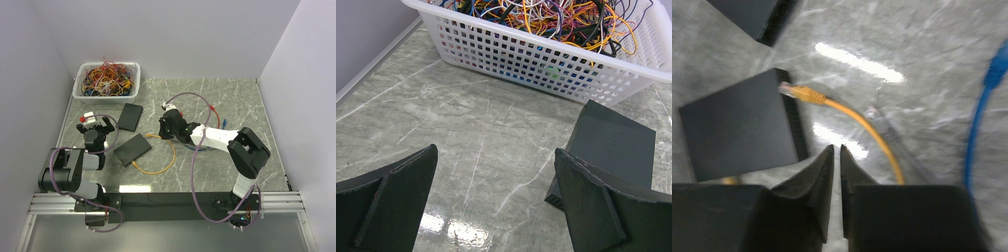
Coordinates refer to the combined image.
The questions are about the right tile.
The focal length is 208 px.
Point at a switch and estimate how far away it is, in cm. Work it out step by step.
Position in the image: (735, 131)
Opposite edges: (732, 85), (754, 171)
Apparent size = √((754 - 732)² + (171 - 85)²) = 89 px
True size ≈ 9.7 cm
Distance from the camera = focal length · true size / apparent size = 208 · 9.7 / 89 = 22.7 cm
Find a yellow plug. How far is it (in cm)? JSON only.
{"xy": [800, 93], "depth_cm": 19.7}
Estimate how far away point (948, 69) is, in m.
0.176
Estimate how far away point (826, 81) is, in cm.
21.5
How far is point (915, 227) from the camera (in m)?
0.030
